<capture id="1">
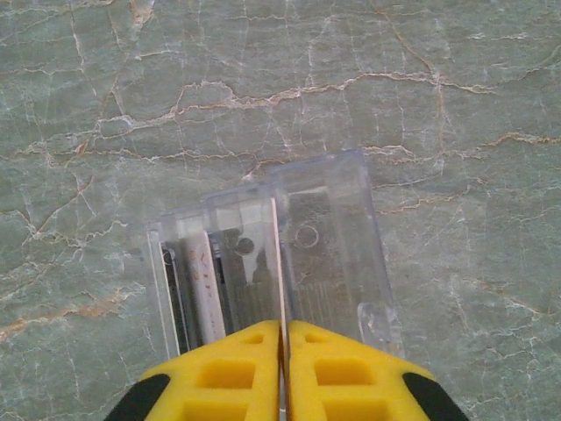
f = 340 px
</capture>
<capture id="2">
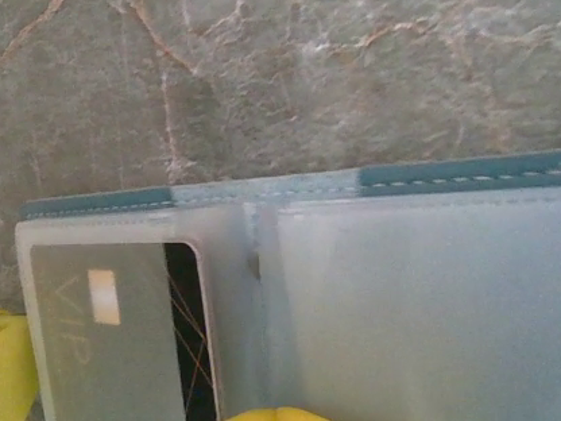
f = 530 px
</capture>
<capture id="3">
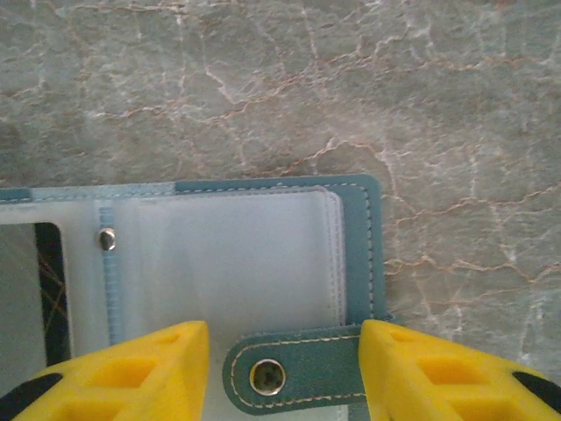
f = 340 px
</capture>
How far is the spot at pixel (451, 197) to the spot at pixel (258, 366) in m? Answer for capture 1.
0.15
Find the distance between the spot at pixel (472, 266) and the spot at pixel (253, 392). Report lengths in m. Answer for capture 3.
0.07
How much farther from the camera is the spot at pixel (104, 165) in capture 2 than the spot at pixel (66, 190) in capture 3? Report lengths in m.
0.03
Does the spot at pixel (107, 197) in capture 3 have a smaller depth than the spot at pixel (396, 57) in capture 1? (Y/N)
Y
